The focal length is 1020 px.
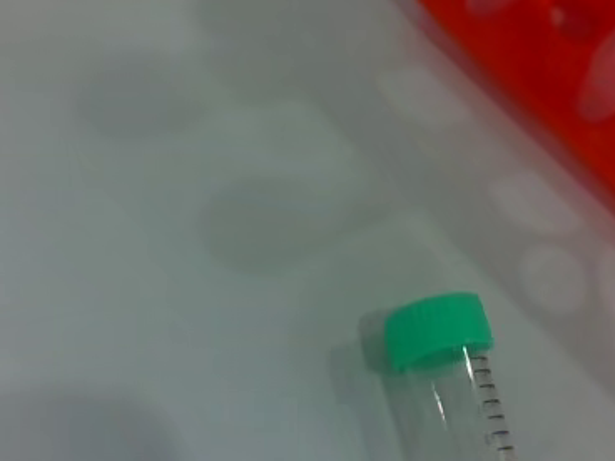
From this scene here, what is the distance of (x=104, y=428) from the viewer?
0.600 ft

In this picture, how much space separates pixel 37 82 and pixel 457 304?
9.5 centimetres

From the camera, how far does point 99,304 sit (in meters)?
0.19

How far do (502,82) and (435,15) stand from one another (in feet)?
0.07

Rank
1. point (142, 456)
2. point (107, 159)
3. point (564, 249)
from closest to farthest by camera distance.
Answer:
1. point (142, 456)
2. point (107, 159)
3. point (564, 249)

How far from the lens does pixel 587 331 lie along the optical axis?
0.22 meters

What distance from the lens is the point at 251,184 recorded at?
0.21 metres

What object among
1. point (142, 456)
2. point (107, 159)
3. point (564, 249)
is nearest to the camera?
point (142, 456)

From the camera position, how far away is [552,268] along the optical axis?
0.23m

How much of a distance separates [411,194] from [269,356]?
51 millimetres

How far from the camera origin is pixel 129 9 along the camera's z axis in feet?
0.72

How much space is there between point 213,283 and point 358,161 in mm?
45

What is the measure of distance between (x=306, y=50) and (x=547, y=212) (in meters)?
0.07

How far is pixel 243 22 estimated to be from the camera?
0.749 ft

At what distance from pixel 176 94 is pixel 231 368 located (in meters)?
0.06

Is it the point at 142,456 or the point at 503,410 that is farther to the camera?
the point at 503,410

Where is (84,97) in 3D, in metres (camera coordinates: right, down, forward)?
(-0.045, -0.027, 0.209)

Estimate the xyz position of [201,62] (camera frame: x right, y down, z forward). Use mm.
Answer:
(-23, -36, 221)

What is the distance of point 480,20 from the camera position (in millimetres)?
237

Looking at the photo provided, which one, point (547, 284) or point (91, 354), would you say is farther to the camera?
point (547, 284)

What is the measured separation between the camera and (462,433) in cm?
20.2

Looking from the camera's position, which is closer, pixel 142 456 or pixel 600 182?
pixel 142 456

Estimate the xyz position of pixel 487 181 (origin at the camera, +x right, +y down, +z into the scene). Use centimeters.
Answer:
(4.0, -1.1, 23.0)
